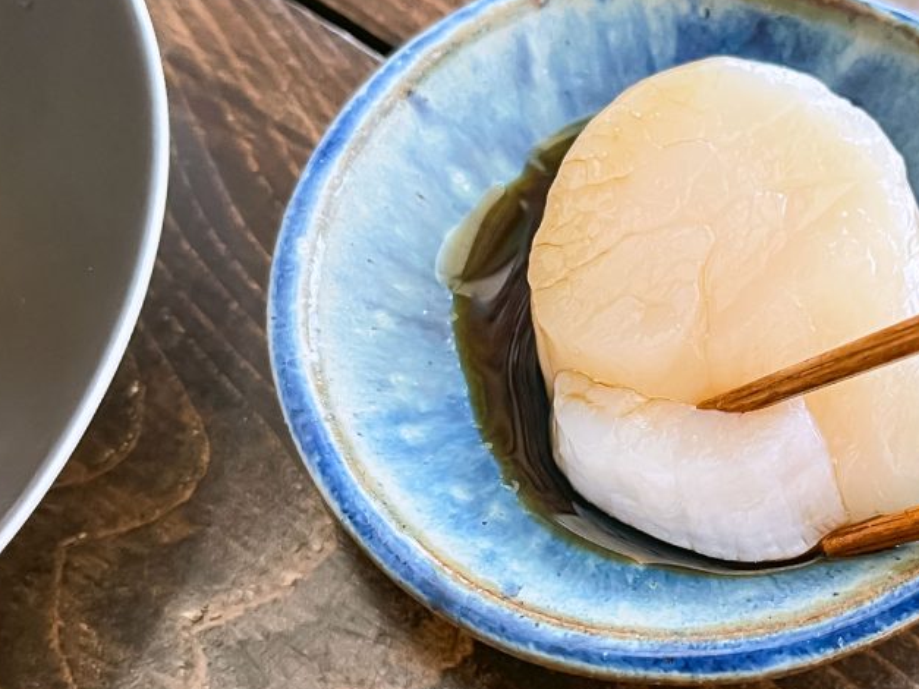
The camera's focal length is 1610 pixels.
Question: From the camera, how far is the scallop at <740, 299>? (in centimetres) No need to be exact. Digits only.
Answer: 18

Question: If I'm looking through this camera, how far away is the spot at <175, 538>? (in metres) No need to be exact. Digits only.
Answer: 0.19

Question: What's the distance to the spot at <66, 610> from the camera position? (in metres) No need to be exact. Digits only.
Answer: 0.18

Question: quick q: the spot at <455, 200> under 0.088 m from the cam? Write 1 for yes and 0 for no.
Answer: 0

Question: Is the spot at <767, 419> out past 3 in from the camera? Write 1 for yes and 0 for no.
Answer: 1

